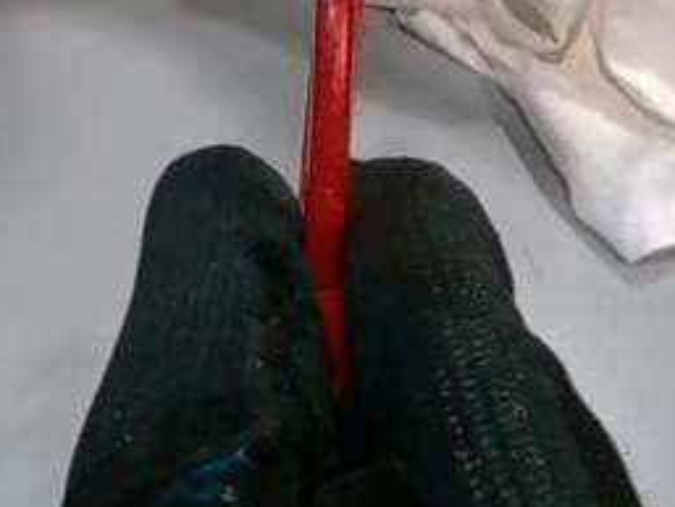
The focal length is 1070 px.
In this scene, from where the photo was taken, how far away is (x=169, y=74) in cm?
40.1

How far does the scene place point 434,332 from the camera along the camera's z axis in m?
0.07

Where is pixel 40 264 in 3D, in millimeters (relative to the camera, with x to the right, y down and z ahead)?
(-92, 3, 327)

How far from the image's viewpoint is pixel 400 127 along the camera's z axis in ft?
1.37

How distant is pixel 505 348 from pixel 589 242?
345 mm

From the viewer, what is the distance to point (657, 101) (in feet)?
1.45

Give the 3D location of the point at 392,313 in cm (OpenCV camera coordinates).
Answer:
(0.3, 0.4, 7.2)

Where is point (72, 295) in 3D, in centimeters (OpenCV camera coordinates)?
(-8.1, 1.3, 32.4)

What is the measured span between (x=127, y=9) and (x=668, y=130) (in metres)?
0.22

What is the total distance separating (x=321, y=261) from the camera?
0.266ft

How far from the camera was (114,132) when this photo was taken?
37.3 centimetres

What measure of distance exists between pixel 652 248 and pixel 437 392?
1.161 feet

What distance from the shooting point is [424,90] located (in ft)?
1.44

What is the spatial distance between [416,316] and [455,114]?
370mm

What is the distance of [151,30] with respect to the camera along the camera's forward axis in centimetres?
41.5

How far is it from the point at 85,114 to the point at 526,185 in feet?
0.55

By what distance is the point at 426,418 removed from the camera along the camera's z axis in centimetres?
6.5
